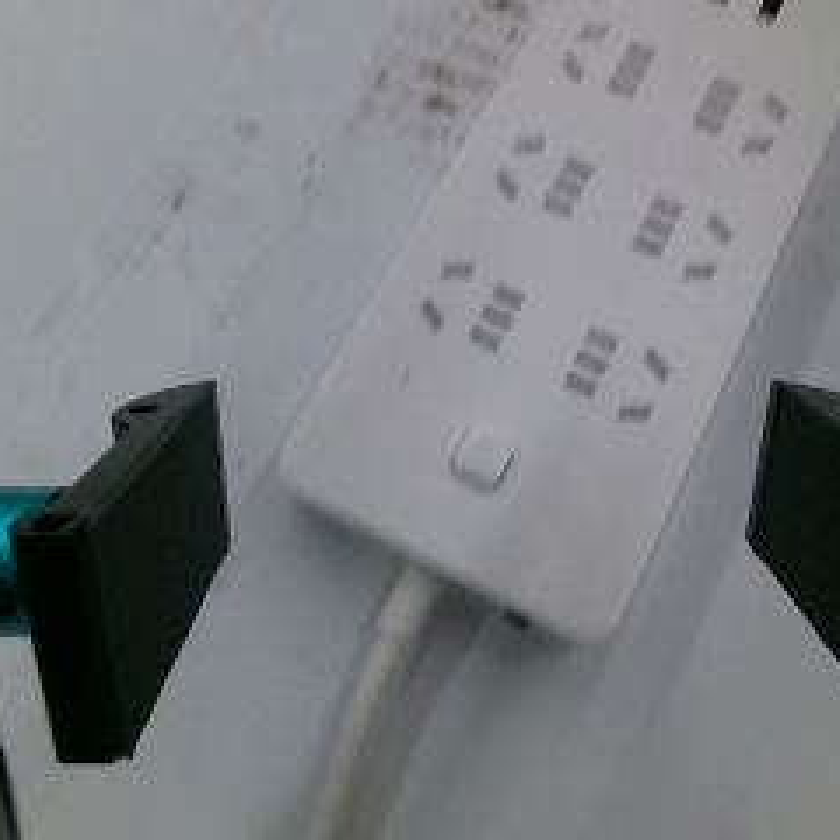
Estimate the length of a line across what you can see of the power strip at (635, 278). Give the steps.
Real span ≈ 8.3 cm
Edges: (442, 189), (744, 328)
Span in pixels = √((744 − 442)² + (328 − 189)²) = 332 px
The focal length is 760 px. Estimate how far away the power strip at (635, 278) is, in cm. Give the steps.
Distance = focal length × real span ÷ span in pixels = 760 × 8.3 ÷ 332 = 19.0 cm
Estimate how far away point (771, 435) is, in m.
0.110
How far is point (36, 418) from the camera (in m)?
0.209
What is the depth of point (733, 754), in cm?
18.3
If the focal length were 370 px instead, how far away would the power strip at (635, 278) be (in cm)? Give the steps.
Distance = focal length × real span ÷ span in pixels = 370 × 8.3 ÷ 332 = 9.3 cm
